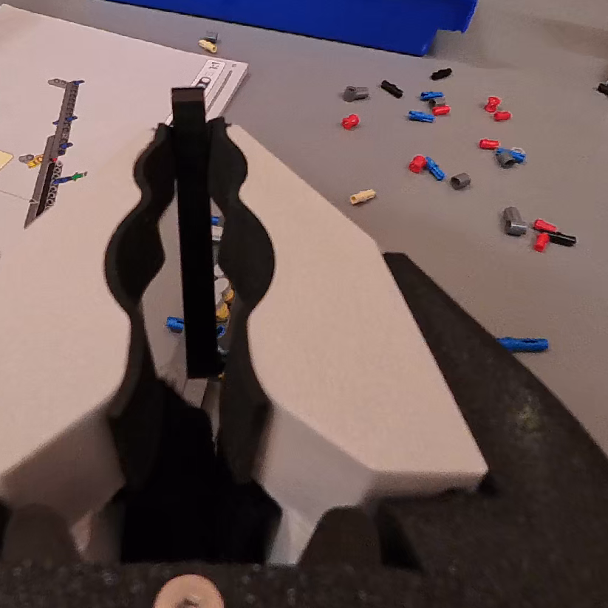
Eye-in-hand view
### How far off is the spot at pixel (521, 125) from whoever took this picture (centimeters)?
40.0

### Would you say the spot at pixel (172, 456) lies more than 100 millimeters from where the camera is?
yes

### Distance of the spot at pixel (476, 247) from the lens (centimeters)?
32.1

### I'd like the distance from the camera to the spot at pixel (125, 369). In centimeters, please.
7.6

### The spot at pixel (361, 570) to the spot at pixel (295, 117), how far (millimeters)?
336

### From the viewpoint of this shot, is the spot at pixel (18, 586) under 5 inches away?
yes

